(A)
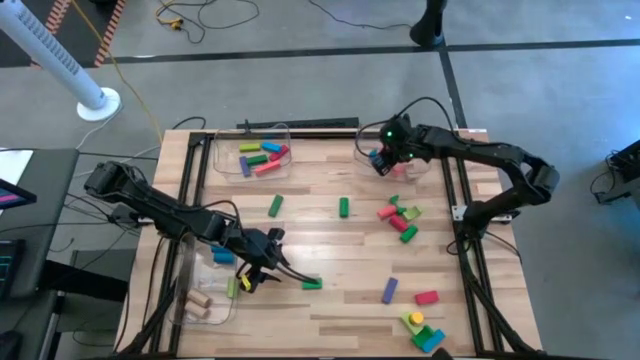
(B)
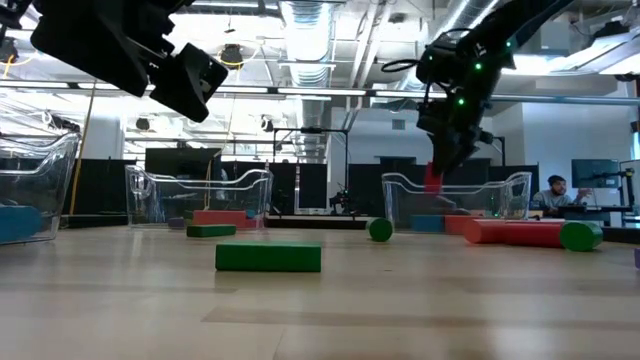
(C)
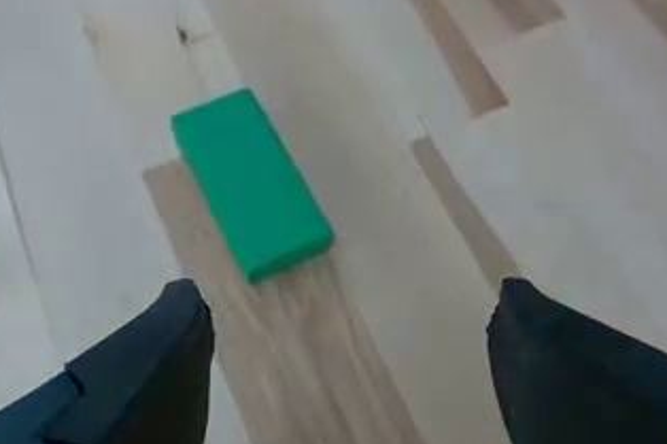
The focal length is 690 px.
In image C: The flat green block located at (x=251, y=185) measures 3 cm across.
